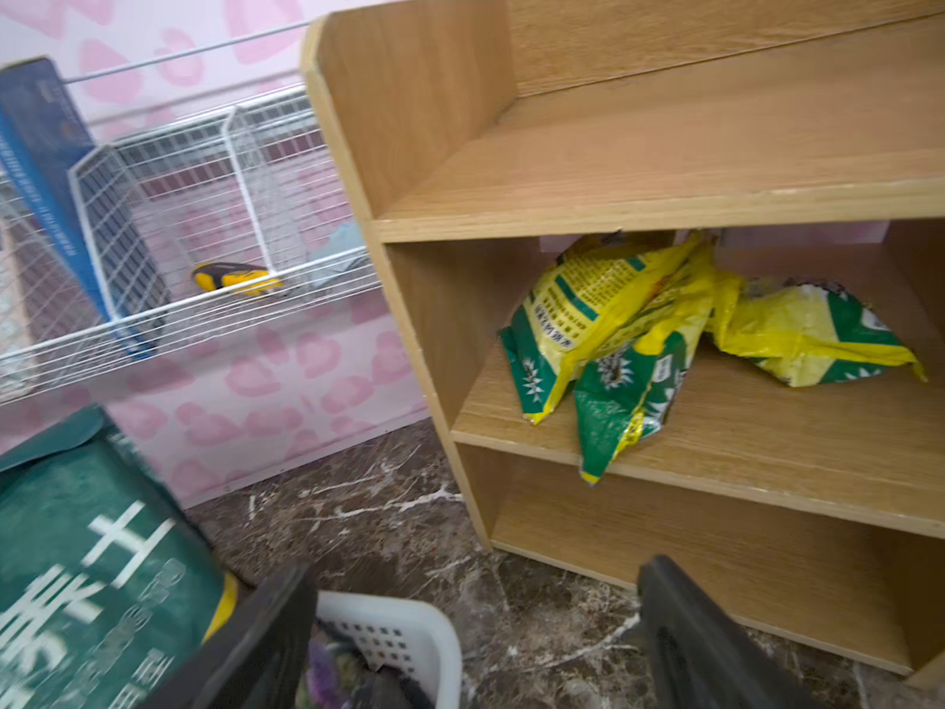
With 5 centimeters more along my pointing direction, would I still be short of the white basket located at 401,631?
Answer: yes
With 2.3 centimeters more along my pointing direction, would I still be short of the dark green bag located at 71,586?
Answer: yes
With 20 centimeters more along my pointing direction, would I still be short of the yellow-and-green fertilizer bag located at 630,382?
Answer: no
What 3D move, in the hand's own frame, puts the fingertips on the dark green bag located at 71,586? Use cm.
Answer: left by 18.5 centimeters, then down by 8.2 centimeters, then forward by 5.5 centimeters
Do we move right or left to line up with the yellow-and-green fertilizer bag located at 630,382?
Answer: right
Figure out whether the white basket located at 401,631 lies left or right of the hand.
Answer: left
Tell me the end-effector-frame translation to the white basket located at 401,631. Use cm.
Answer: left by 4.9 centimeters, then down by 19.5 centimeters, then forward by 10.5 centimeters
